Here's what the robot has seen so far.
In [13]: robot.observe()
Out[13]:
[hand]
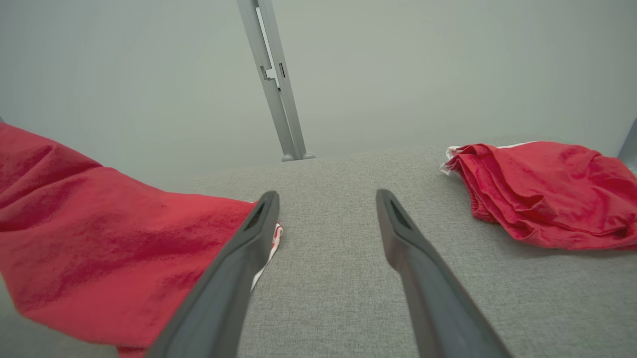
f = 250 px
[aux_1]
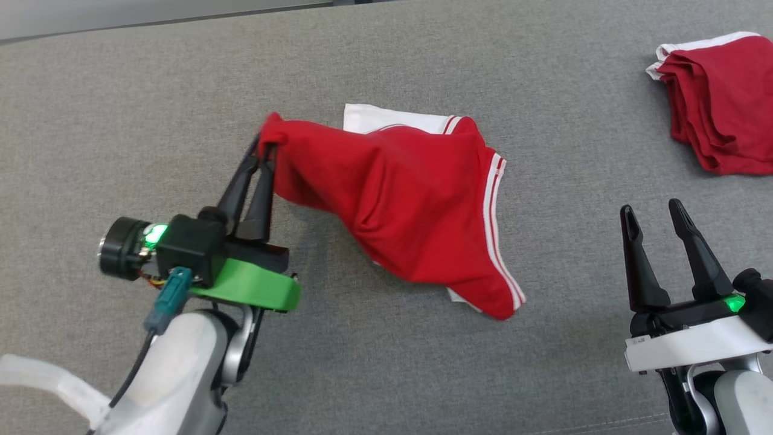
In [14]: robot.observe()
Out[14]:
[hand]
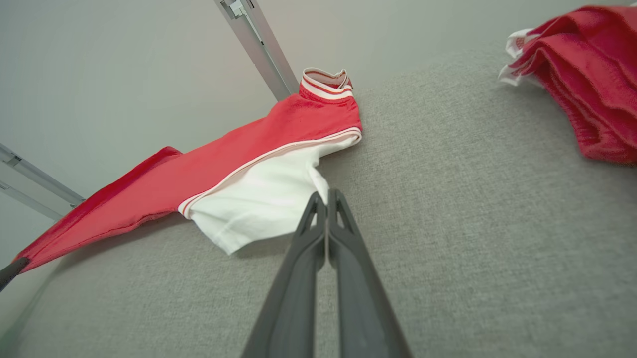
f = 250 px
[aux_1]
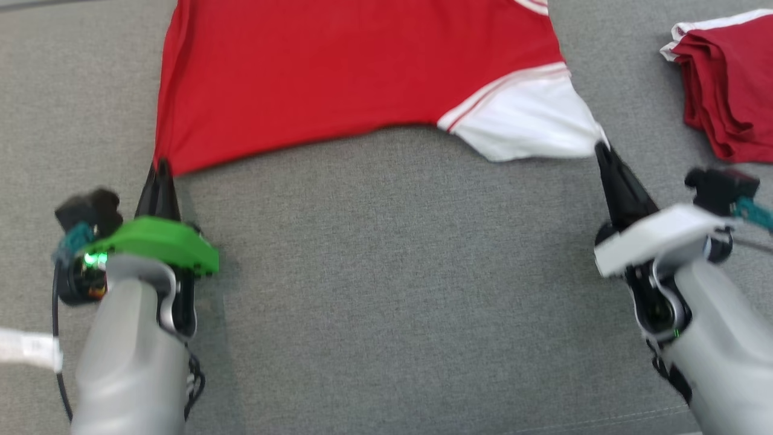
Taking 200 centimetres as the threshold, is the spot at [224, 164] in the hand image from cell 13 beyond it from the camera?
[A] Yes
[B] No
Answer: [B]
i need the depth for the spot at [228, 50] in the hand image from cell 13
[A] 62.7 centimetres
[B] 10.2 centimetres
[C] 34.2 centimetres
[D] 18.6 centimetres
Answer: [A]
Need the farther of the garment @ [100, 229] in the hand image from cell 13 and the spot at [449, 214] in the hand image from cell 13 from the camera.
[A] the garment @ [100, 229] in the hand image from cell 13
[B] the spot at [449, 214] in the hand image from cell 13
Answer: [B]
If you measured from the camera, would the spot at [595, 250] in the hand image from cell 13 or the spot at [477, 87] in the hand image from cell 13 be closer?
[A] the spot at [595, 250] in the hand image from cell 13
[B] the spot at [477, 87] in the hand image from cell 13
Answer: [A]
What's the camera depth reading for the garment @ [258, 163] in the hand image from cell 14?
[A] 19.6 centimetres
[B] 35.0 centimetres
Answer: [A]
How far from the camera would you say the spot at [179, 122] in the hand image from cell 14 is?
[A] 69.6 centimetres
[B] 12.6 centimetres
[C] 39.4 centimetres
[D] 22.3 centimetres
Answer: [A]
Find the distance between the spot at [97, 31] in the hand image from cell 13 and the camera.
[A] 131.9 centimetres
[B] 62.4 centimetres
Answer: [B]
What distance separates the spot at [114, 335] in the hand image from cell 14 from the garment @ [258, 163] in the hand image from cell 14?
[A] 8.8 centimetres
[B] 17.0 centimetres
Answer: [B]
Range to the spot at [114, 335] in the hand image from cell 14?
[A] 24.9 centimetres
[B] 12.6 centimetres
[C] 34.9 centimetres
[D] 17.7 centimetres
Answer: [D]
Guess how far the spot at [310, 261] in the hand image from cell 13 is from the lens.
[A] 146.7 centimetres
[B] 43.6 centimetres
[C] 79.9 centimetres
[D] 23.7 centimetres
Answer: [D]
